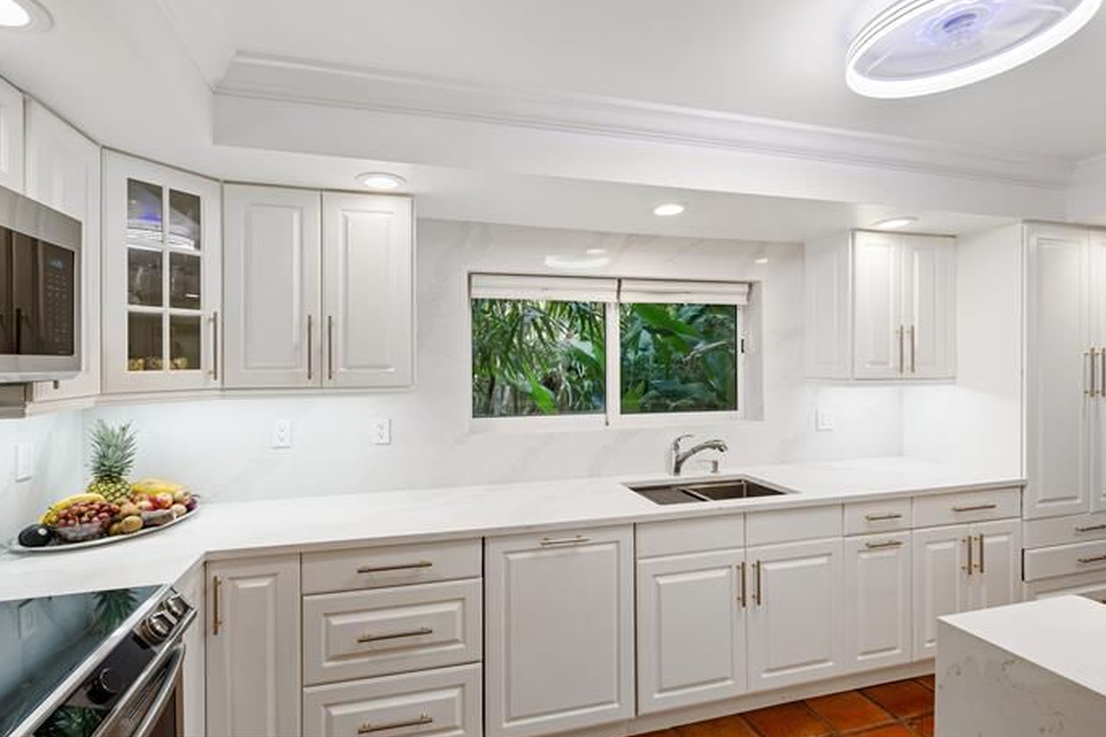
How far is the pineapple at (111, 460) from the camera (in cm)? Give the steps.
Opposite edges: (115, 423), (108, 499)
Actual size ≈ 27.2 cm
Apparent size = √((115 - 108)² + (499 - 423)²) = 76 px
Focal length ≈ 550 px
Depth = focal length × actual size / apparent size = 550 × 27.2 / 76 = 196.8 cm
